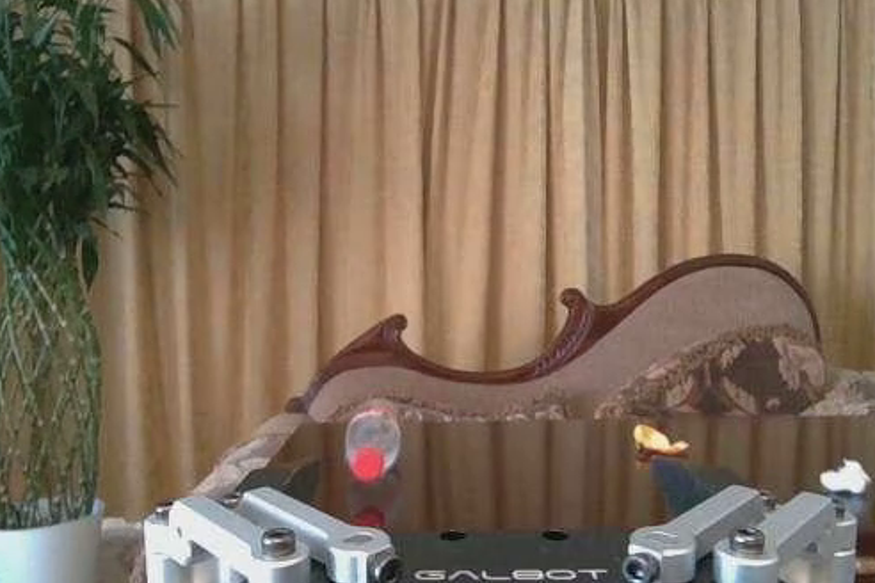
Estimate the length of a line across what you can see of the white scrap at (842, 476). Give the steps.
Actual size: about 4.5 cm
Opposite edges: (820, 476), (868, 476)
Size in the image = 868 - 820 = 48 px
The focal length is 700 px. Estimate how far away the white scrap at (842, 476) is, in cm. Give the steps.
Depth = focal length * actual size / size in the image = 700 * 4.5 / 48 = 65.6 cm
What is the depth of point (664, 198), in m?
2.81
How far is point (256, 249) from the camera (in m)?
2.68
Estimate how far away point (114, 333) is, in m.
2.65
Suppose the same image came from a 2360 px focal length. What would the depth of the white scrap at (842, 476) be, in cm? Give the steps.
Depth = focal length * actual size / size in the image = 2360 * 4.5 / 48 = 221.2 cm
